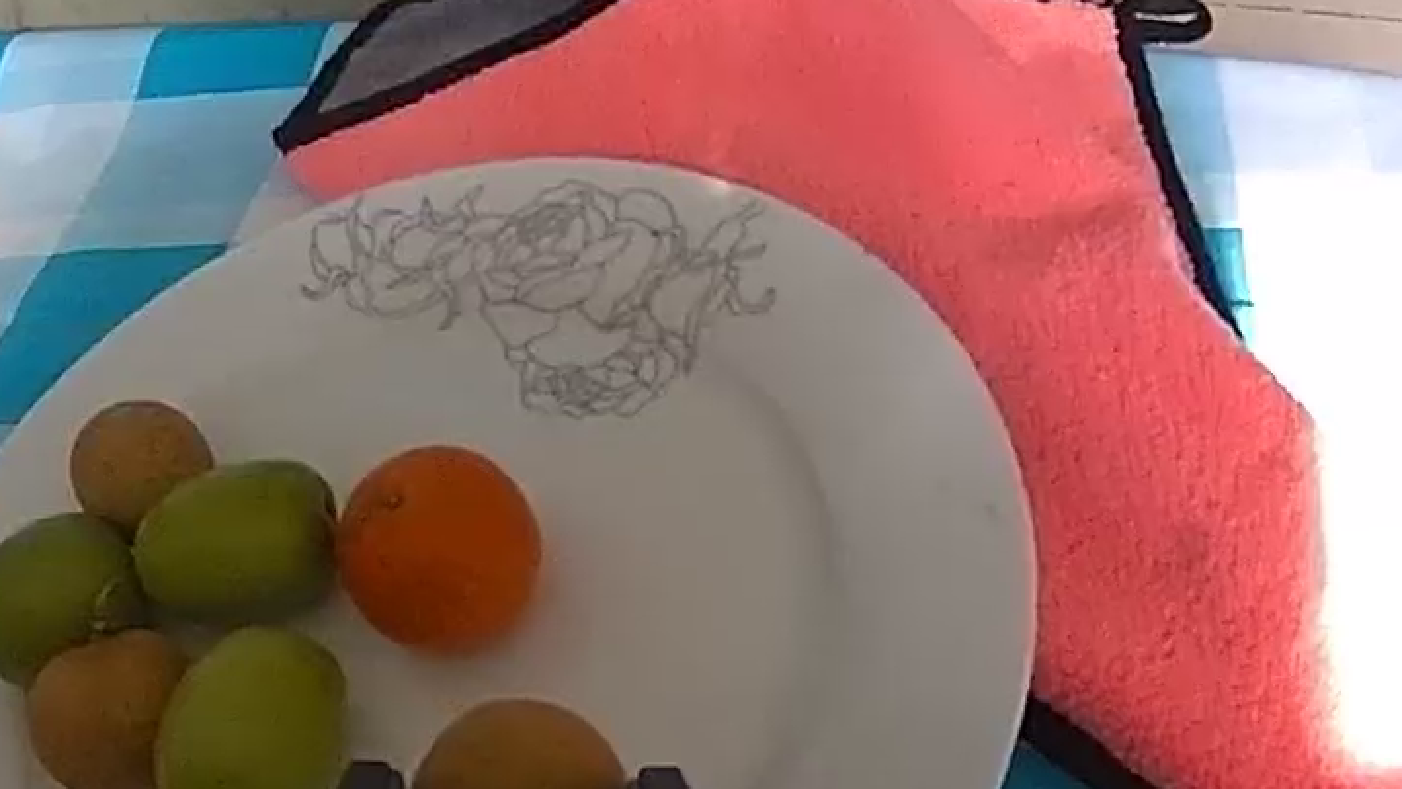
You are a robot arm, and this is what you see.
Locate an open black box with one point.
Not visible
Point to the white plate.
(840, 397)
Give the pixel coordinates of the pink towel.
(1113, 358)
